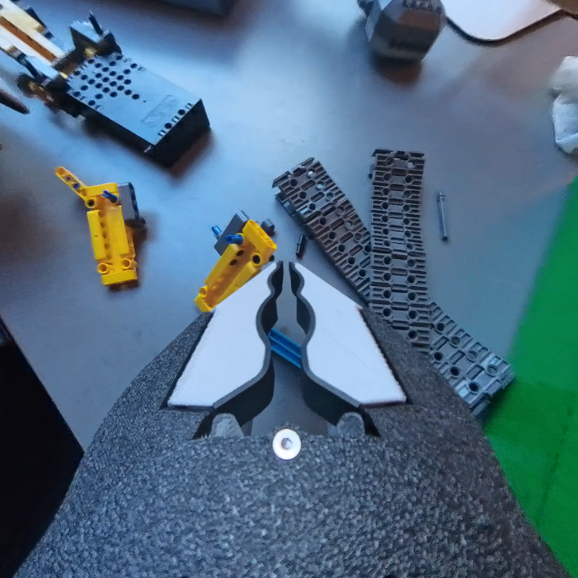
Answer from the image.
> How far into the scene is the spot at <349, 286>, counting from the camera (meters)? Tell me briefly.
The z-distance from the camera to the spot at <349, 286> is 0.178 metres.
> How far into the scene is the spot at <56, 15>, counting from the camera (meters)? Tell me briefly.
The z-distance from the camera to the spot at <56, 15> is 0.257 metres.
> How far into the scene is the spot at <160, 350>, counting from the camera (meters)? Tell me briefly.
The z-distance from the camera to the spot at <160, 350> is 0.167 metres.
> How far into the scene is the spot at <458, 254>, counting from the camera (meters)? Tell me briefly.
The z-distance from the camera to the spot at <458, 254> is 0.185 metres.
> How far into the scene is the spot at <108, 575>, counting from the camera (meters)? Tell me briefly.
The z-distance from the camera to the spot at <108, 575> is 0.036 metres.
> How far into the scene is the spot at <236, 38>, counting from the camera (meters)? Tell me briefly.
The z-distance from the camera to the spot at <236, 38> is 0.249 metres.
